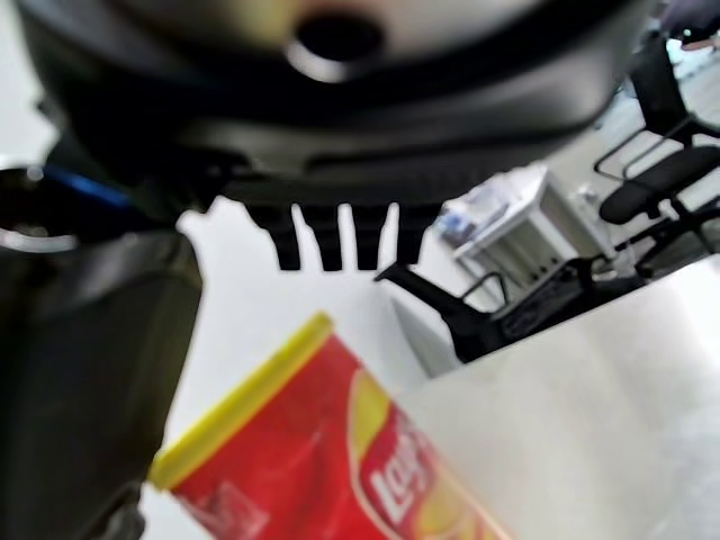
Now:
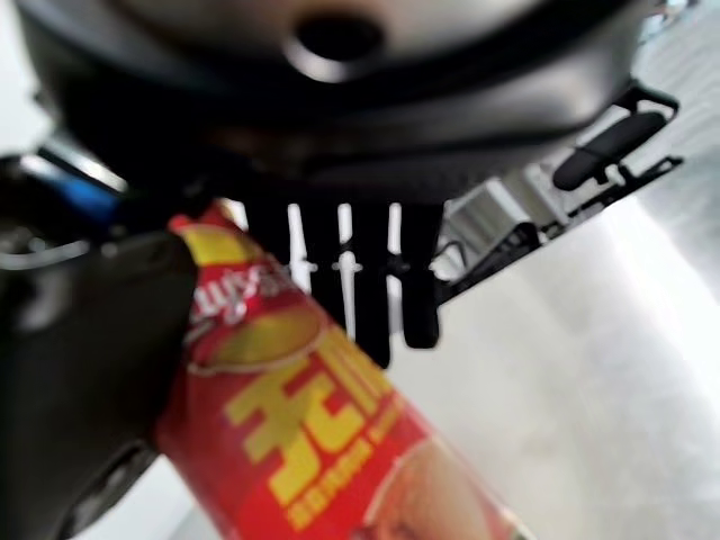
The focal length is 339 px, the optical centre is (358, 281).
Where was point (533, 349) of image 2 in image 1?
[636, 429]
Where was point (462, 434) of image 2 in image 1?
[552, 525]
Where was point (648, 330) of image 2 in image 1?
out of view
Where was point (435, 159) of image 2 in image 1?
on the gripper
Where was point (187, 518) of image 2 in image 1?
out of view
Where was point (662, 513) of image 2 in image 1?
out of view
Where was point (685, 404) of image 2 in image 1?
out of view
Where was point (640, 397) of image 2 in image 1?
out of view
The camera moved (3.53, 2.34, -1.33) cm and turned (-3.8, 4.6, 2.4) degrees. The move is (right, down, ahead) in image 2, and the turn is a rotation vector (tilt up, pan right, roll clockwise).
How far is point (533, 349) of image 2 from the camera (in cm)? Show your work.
Match in image 1: (636, 429)
Lens distortion: small
With the camera's turn undone = (636, 429) rotated by (3.8, -4.6, -2.4) degrees = (592, 385)
Shift in x = 592 - 533 = 59 px
Pixels from centre = 592 - 358 = 234 px
Depth = (focal length * move right - pixels from centre * move ahead) / shift = (339 * 3.53 - 234 * (-1.33)) / 59 = (1196.67 - (-311.22)) / 59 = 1507.89 / 59 = 25.6 cm
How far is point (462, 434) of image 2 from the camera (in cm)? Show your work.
Match in image 1: (552, 525)
Lens distortion: small
With the camera's turn undone = (552, 525) rotated by (3.8, -4.6, -2.4) degrees = (519, 476)
Shift in x = 519 - 462 = 57 px
Pixels from centre = 519 - 358 = 161 px
Depth = (focal length * move right - pixels from centre * move ahead) / shift = (339 * 3.53 - 161 * (-1.33)) / 57 = (1196.67 - (-214.13)) / 57 = 1410.8 / 57 = 24.8 cm
